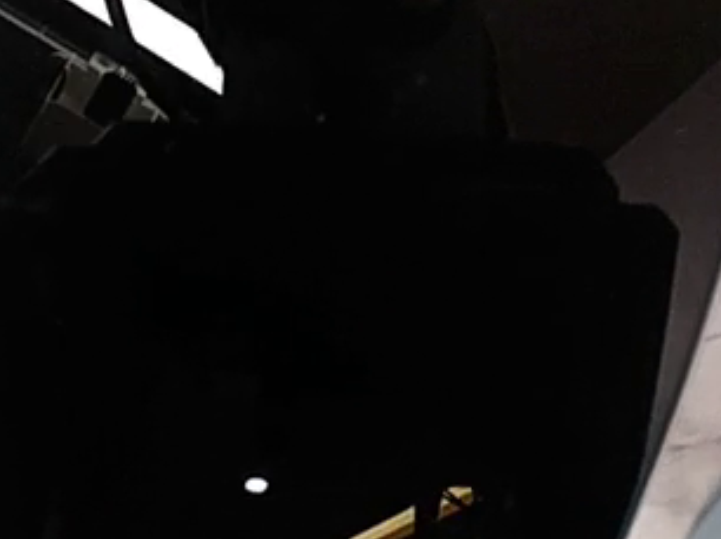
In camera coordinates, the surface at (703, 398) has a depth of 14 cm.
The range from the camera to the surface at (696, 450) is 14 cm.
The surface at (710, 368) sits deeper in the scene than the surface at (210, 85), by 7 cm.
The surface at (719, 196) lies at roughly 7 cm from the camera.
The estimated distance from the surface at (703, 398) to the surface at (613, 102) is 9 cm.
